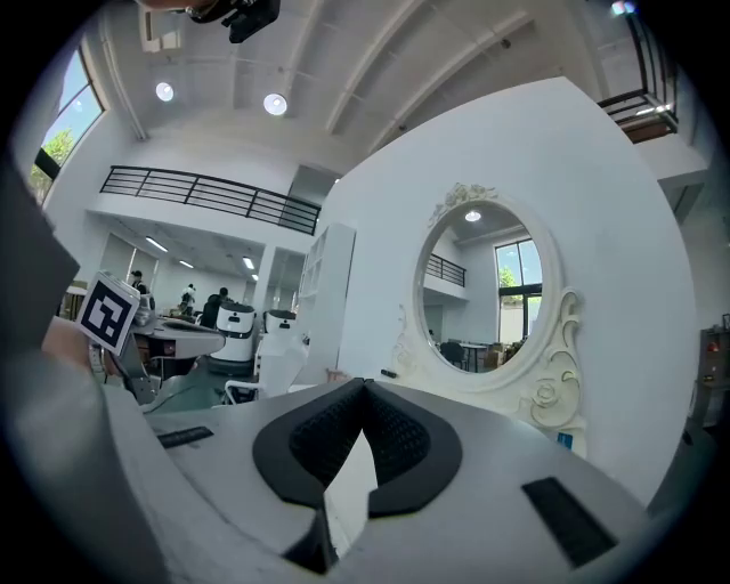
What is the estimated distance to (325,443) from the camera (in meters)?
0.068

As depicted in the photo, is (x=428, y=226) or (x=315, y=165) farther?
(x=315, y=165)

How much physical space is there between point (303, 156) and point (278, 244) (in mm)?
2774

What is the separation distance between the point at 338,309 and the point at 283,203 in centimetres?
341.3

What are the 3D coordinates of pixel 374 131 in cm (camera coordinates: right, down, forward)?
(25.9, -445.5, 376.7)

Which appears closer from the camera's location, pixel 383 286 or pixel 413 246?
pixel 413 246

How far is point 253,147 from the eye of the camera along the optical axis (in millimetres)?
3261

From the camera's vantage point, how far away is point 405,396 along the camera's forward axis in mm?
87

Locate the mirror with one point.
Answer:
(489,291)

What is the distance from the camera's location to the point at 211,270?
4.186 m

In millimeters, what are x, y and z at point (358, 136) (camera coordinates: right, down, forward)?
(-191, -4456, 3943)

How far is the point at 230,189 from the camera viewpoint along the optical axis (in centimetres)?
288.3

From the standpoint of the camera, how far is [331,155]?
13.418 ft

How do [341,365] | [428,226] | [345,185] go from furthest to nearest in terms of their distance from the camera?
[345,185] > [341,365] > [428,226]

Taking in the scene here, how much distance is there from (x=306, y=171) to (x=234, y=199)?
212.3 cm

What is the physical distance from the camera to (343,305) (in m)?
1.411

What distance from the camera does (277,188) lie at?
3541 mm

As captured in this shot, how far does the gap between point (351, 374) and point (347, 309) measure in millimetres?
488
